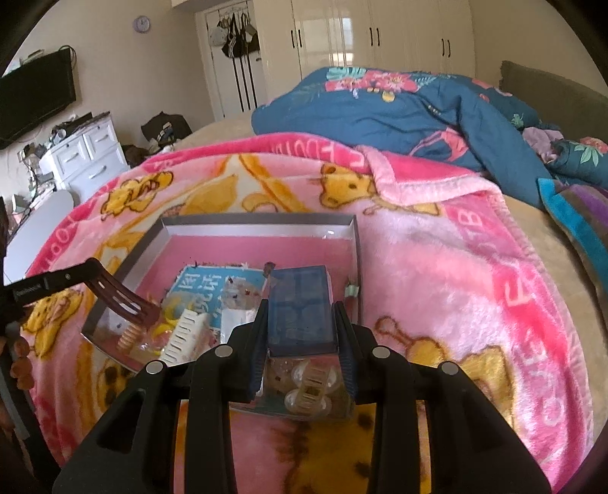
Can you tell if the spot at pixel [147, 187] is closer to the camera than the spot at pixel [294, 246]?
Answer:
No
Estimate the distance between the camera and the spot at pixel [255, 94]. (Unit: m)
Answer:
2.622
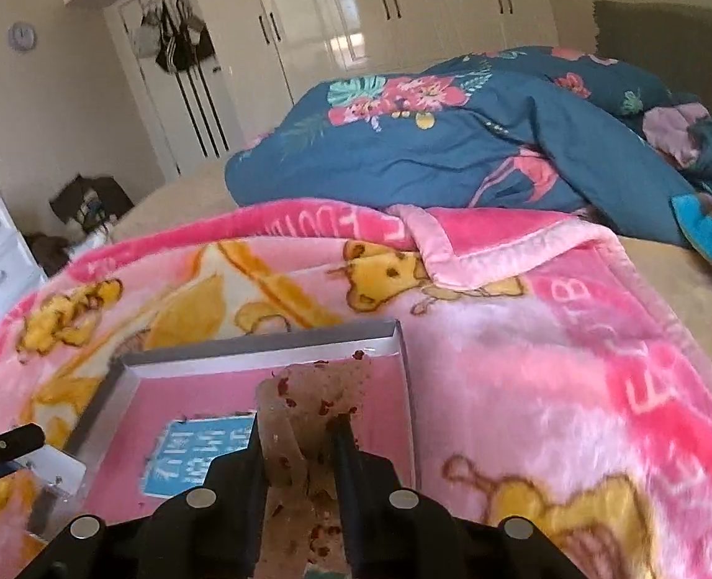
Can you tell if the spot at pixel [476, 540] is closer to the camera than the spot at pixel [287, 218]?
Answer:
Yes
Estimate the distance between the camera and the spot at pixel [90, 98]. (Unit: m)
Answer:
2.083
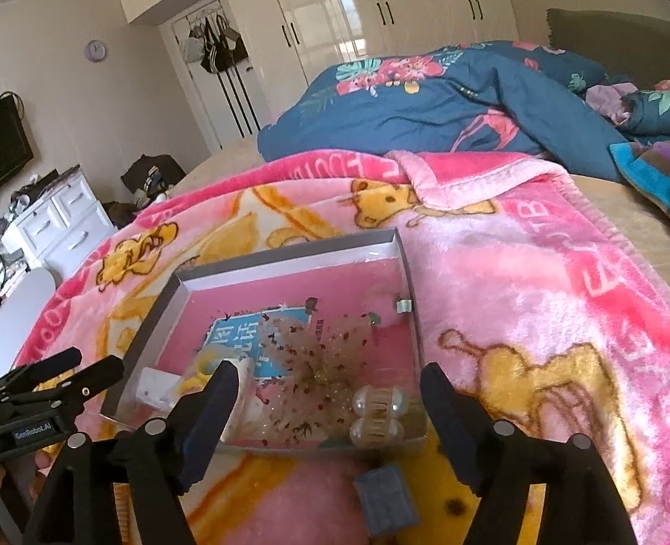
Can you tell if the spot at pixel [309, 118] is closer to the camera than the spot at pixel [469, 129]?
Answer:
No
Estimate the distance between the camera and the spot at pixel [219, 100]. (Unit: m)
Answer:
2.737
